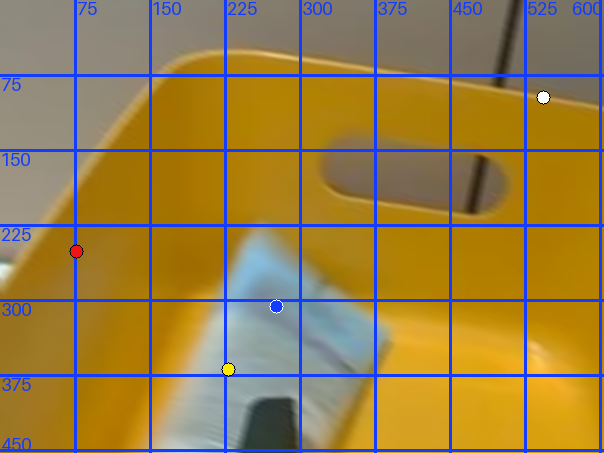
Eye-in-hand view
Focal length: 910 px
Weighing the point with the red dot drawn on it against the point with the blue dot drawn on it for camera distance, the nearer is the point with the red dot drawn on it.
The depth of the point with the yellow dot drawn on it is 33.7 cm.
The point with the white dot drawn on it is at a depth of 36.1 cm.
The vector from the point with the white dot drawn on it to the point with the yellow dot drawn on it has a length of 16.5 cm.
